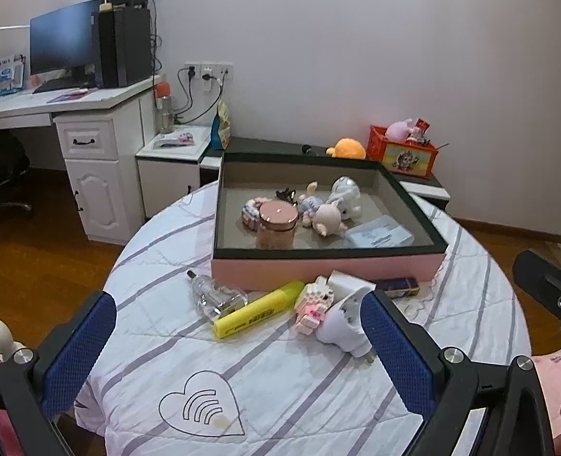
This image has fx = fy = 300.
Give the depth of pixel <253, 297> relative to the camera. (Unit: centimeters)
30.8
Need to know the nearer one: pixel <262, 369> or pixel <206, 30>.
pixel <262, 369>
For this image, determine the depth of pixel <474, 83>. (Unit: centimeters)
126.3
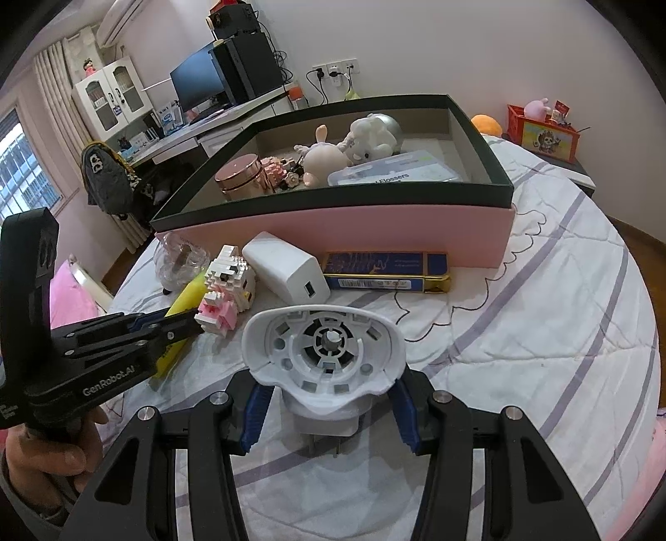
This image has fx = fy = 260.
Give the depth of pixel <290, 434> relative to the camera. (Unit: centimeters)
11.3
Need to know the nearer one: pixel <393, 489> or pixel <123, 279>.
pixel <393, 489>
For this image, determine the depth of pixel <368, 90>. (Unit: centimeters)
102.2
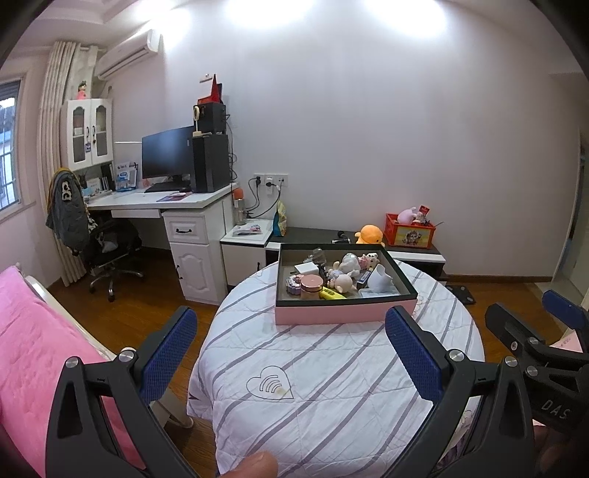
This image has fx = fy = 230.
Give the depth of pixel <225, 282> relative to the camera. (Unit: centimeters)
154.2
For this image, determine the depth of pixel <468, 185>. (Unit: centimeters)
132.8
